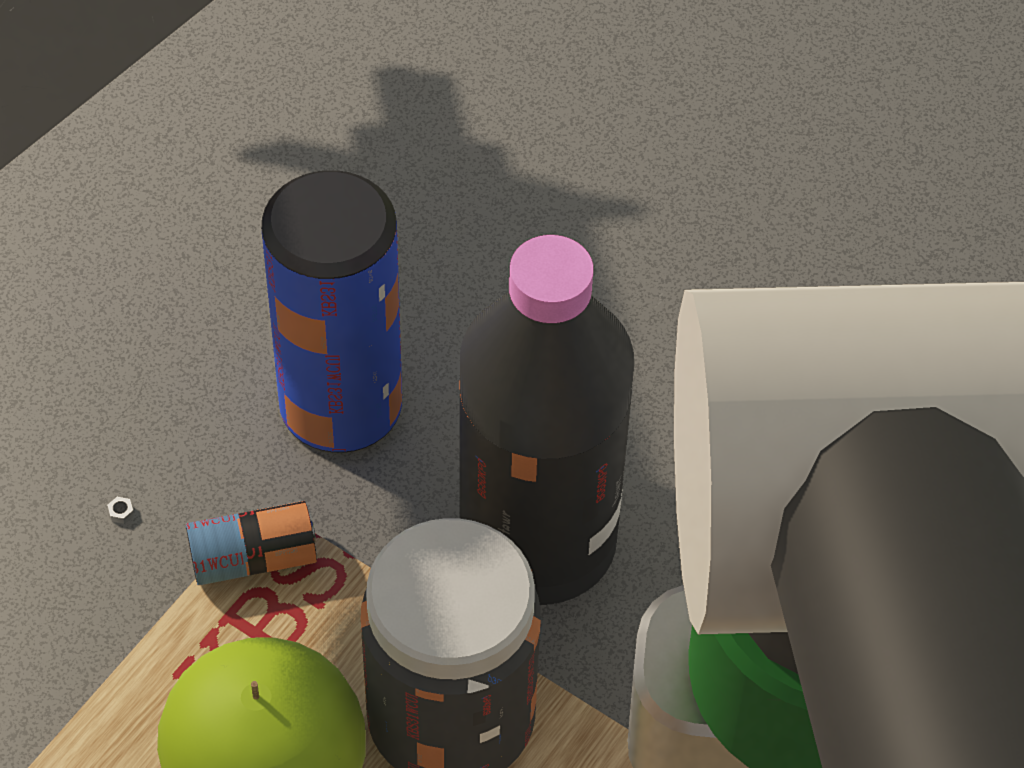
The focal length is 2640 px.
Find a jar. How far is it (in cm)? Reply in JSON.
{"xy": [450, 647], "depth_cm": 95.6}
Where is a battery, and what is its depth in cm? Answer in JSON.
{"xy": [251, 542], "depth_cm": 107.2}
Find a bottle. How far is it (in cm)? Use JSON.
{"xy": [547, 418], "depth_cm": 97.6}
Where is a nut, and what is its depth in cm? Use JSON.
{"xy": [118, 504], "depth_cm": 110.9}
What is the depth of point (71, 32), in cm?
213.8
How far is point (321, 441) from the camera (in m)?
1.117
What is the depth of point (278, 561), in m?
1.077
